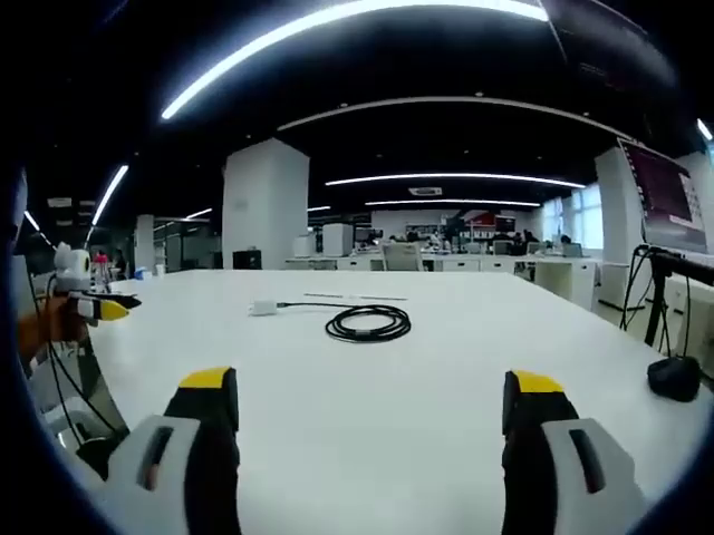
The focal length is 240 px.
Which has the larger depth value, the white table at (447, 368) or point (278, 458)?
the white table at (447, 368)
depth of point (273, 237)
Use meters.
3.167 m
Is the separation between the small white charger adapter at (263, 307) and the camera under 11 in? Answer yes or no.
no
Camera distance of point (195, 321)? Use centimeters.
39.0 cm
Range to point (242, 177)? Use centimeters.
310.1 cm
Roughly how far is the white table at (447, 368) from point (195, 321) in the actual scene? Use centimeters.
47.4 cm
